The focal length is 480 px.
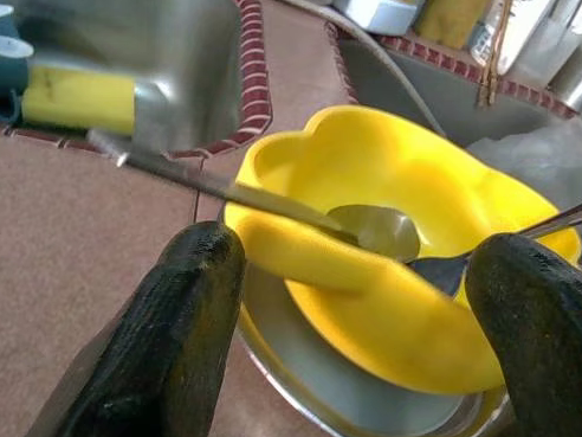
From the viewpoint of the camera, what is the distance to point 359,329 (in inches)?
5.27

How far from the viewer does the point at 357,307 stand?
5.08 inches

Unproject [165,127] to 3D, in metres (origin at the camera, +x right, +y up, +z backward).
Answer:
(-0.128, 0.093, -0.496)

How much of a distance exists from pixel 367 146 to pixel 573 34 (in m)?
0.514

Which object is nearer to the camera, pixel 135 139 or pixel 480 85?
pixel 135 139

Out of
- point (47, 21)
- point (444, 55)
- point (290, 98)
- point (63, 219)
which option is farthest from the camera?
point (444, 55)

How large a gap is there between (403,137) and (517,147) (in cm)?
41.7

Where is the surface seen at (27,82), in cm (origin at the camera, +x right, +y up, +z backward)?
(-23.5, 12.2, -44.2)

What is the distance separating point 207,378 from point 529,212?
16.9cm

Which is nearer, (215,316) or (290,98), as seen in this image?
(215,316)

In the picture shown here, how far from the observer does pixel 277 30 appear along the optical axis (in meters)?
0.400

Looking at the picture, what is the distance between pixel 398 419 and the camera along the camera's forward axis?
0.152 metres

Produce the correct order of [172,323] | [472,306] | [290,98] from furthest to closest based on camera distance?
[290,98] > [472,306] > [172,323]

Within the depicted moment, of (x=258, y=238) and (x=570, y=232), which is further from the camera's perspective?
(x=570, y=232)

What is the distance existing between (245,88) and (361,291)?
0.730ft

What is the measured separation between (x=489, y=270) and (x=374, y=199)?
0.357 ft

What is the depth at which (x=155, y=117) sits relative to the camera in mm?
501

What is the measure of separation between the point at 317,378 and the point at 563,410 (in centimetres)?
9.0

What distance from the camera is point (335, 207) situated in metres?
0.189

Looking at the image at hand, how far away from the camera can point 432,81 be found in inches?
21.38

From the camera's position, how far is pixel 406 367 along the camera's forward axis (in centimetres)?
13.6

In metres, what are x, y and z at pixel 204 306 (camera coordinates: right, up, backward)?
(-0.013, -0.014, -0.075)

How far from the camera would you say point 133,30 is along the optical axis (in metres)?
0.483
